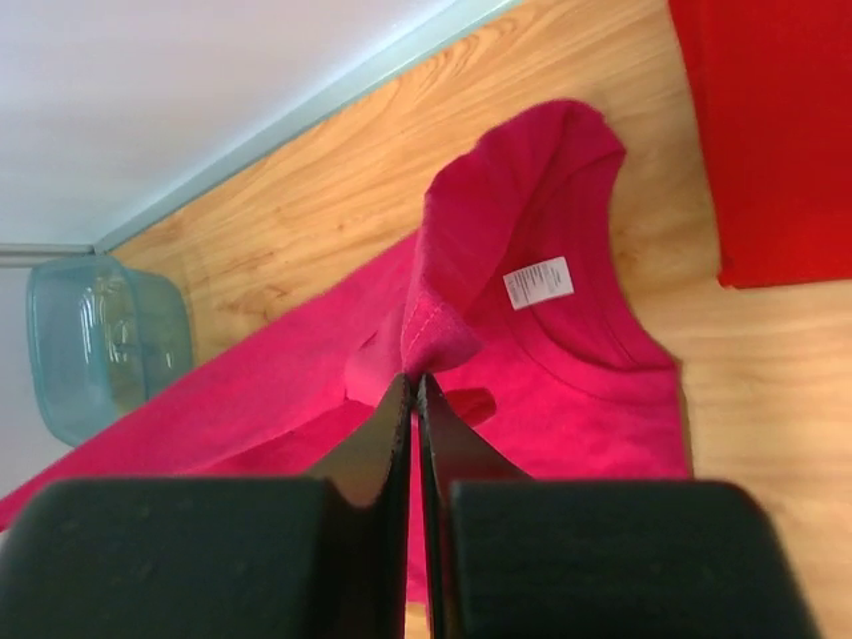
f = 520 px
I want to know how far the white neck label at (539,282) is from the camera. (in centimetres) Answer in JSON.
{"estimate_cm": 33.4}
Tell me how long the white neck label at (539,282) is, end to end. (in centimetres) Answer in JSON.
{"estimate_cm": 4.0}
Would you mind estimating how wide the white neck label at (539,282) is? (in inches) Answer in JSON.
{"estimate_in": 0.9}
